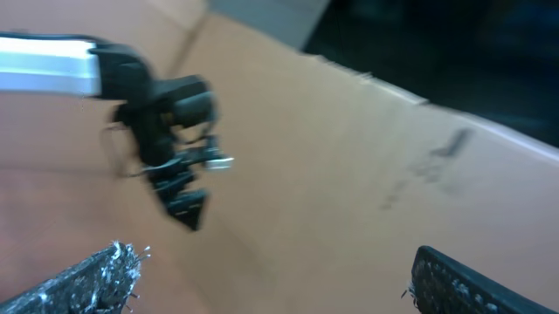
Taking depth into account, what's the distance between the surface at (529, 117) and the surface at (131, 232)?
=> 241.3cm
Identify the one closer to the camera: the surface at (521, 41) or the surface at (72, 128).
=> the surface at (72, 128)
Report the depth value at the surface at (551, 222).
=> 47.6cm
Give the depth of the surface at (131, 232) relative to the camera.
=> 90.9cm
